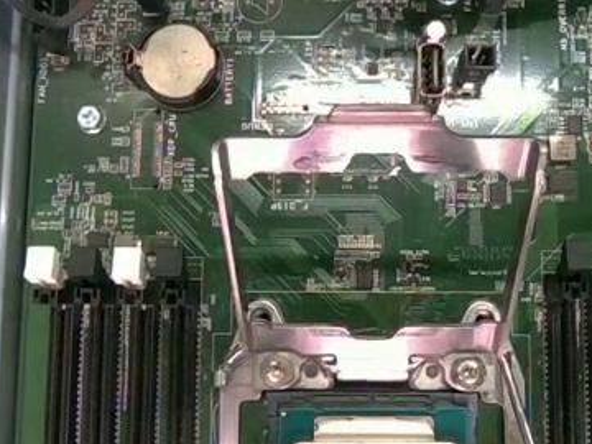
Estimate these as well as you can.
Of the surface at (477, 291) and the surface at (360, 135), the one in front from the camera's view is the surface at (360, 135).
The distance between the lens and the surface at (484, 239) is 6 in.
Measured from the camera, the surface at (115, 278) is 6 in away.
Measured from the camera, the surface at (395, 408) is 6 in away.
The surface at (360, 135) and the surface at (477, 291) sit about 3 in from each other.
